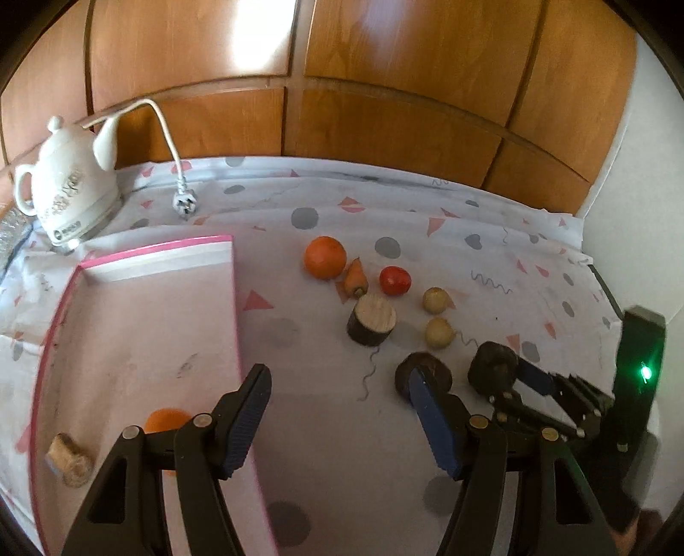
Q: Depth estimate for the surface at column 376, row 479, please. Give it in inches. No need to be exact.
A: 5 in.
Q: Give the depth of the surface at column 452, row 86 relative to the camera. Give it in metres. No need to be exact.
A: 0.29 m.
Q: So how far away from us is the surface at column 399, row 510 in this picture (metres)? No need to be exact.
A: 0.12 m.
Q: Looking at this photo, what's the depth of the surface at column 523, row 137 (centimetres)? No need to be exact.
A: 35 cm.
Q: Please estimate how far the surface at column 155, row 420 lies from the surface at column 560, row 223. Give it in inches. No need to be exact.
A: 28 in.
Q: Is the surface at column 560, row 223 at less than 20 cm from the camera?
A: No.
